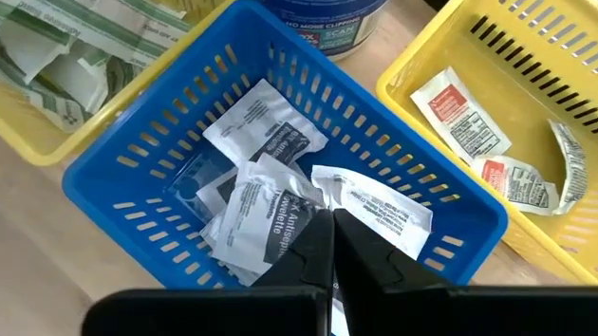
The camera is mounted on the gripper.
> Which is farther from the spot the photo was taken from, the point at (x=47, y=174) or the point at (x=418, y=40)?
point at (x=47, y=174)
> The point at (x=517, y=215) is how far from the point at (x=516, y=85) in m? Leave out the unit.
0.110
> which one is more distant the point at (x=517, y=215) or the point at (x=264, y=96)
point at (x=264, y=96)
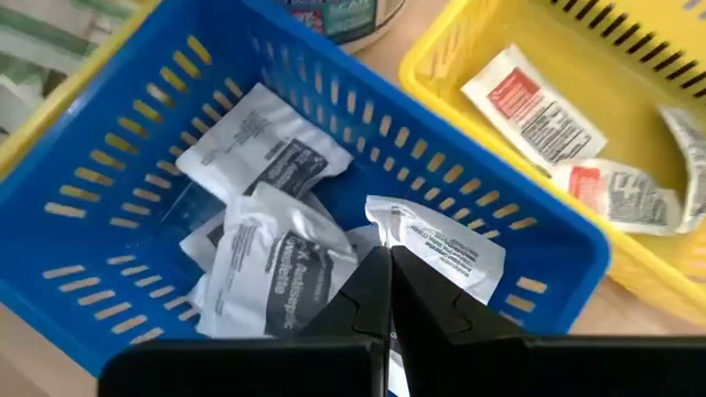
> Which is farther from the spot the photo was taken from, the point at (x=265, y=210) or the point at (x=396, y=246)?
point at (x=265, y=210)
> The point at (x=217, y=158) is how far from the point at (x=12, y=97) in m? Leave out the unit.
0.081
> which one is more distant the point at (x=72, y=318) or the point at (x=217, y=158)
point at (x=217, y=158)
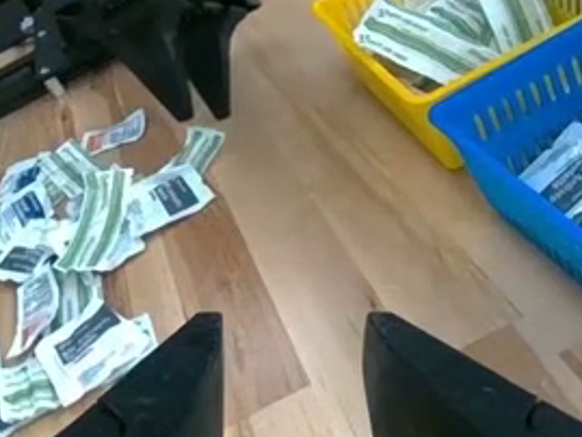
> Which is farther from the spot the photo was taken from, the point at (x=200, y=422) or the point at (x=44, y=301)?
point at (x=44, y=301)
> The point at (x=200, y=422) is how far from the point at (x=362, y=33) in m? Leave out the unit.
0.311
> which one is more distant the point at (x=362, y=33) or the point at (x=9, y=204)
point at (x=9, y=204)
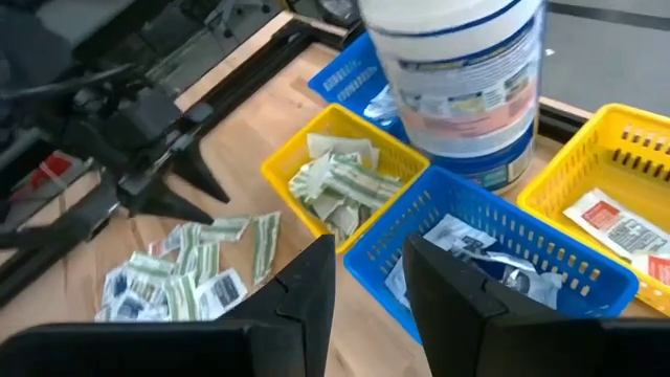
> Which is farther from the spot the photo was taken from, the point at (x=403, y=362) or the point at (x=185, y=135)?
point at (x=185, y=135)
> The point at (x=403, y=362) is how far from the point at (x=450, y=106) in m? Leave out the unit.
0.195
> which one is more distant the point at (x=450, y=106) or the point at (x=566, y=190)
point at (x=566, y=190)
